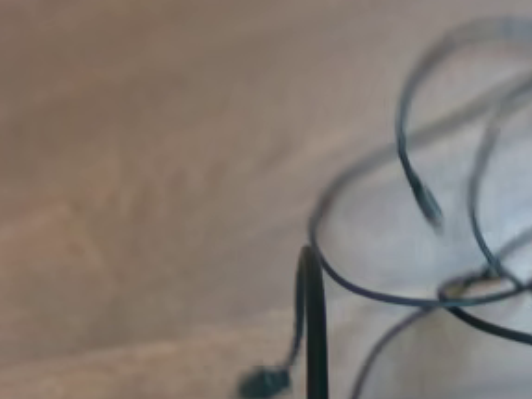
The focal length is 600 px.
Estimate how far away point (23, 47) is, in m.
0.498
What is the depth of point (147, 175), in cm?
46.6
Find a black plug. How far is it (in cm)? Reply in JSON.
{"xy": [267, 383], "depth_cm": 43.6}
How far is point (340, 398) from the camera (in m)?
0.424
